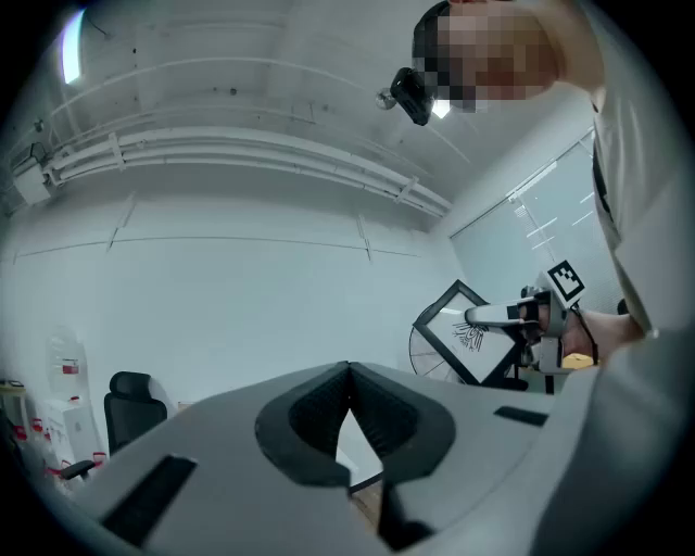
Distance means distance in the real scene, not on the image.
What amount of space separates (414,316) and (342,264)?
36.08 inches

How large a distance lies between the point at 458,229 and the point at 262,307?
248.3cm

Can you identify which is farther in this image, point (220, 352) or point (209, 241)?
point (209, 241)

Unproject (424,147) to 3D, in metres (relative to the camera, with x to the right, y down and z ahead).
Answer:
(1.178, -2.019, 1.973)

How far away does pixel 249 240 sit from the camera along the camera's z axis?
3.945 feet

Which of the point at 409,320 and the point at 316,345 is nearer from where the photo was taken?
the point at 316,345

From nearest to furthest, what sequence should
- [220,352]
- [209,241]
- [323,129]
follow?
[220,352], [209,241], [323,129]

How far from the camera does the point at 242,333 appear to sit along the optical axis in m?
0.943

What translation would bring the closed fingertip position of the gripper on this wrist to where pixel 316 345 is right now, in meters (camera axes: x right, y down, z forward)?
(-0.227, 0.430, 1.008)

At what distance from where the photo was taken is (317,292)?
1.284 metres

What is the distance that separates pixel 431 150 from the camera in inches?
79.14

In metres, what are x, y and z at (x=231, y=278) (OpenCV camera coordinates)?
(-0.830, -0.001, 1.041)

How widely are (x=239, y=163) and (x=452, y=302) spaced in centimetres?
168.4

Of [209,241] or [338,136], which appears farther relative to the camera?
[338,136]

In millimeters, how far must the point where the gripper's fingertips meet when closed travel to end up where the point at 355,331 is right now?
1235

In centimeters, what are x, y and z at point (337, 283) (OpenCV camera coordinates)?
(-8.4, 4.5, 138.8)

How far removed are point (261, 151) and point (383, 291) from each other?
5.443ft

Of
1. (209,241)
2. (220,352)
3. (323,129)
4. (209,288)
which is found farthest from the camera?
(323,129)

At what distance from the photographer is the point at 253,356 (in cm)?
91.6

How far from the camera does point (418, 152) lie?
81.21 inches

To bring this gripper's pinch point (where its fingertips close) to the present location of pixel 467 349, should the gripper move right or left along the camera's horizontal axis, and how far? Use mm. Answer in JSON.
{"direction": "right", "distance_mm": 171}

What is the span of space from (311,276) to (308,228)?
0.500 meters

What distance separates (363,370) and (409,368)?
1581mm

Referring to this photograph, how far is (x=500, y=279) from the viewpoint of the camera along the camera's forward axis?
1.517 meters

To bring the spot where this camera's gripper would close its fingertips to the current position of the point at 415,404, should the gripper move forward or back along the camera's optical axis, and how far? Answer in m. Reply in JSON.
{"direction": "back", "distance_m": 0.053}

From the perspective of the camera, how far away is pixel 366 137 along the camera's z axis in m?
1.791

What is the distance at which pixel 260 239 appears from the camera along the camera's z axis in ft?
4.095
